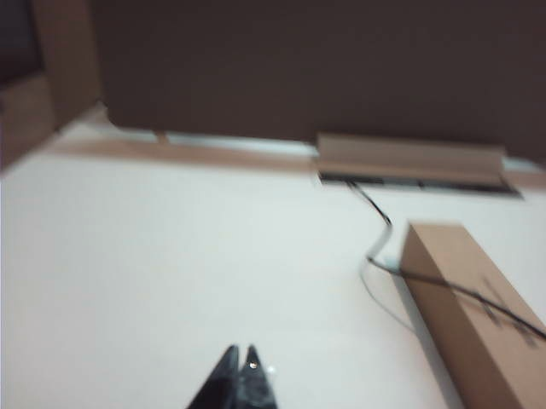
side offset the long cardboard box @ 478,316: Right: 17.7 centimetres
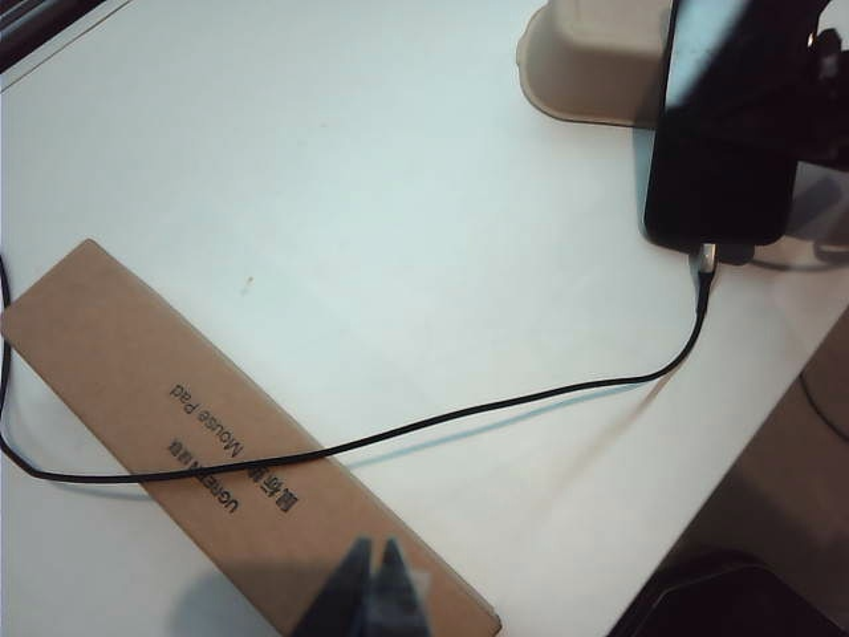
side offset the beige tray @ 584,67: Right: 10.5 centimetres
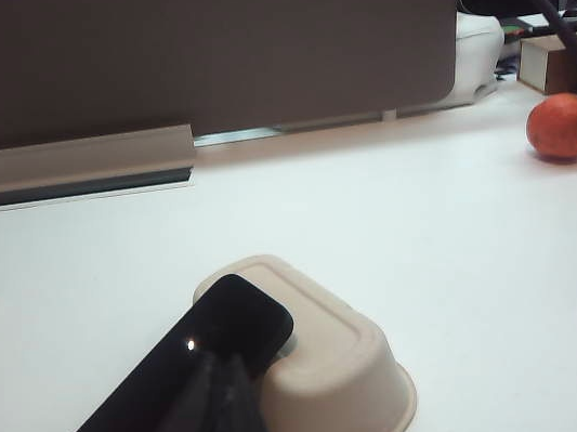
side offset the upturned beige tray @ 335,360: Right: 4.6 centimetres
